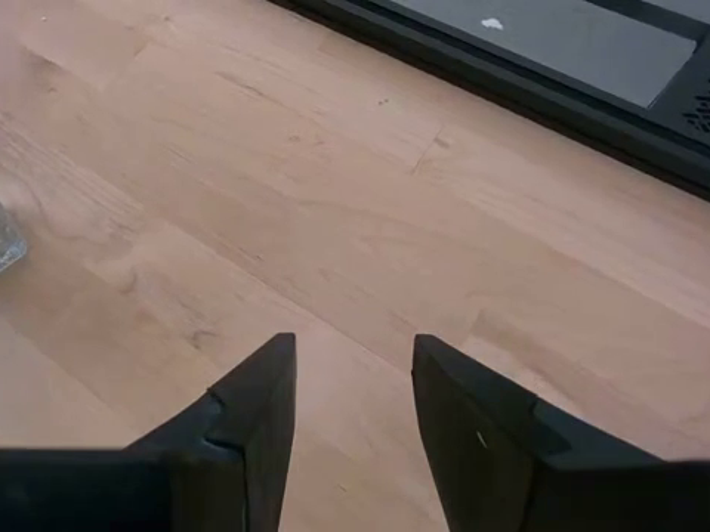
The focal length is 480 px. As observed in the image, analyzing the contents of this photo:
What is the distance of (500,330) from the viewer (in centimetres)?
23.5

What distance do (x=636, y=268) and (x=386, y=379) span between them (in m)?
0.133

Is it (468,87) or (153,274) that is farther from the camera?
(468,87)

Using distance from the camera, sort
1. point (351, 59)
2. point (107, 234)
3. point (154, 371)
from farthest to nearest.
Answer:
point (351, 59) > point (107, 234) > point (154, 371)

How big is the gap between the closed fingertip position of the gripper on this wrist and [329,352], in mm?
126

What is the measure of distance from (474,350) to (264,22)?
9.51 inches

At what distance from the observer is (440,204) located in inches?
10.15

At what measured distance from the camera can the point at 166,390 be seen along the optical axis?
22.8 centimetres

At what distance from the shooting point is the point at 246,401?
6.9 centimetres

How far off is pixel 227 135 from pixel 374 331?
0.145 m

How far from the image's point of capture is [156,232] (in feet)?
0.844

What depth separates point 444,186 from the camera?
26.1cm

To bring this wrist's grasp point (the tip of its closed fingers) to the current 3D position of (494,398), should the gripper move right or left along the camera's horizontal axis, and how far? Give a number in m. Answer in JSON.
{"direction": "right", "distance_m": 0.020}

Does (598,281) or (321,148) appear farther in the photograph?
(321,148)

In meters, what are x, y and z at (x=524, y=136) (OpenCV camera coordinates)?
(0.092, -0.071, 0.270)

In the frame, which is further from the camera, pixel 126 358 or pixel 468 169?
pixel 468 169

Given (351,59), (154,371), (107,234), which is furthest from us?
(351,59)

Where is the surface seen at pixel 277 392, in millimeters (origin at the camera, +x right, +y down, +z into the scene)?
(-12, 20, 74)

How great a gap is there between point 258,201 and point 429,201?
0.093 meters

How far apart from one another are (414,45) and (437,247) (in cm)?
12.5

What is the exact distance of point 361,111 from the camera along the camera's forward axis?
0.918ft

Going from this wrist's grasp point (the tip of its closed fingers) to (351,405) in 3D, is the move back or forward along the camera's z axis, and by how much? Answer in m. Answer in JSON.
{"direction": "forward", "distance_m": 0.115}

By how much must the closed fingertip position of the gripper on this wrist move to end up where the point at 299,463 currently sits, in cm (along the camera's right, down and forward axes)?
(-2.7, 7.2, 10.7)

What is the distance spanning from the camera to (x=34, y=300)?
9.66 inches

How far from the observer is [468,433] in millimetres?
78

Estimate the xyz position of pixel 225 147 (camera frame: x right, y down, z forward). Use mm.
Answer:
(-76, -70, 275)

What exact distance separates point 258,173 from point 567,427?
0.755 ft
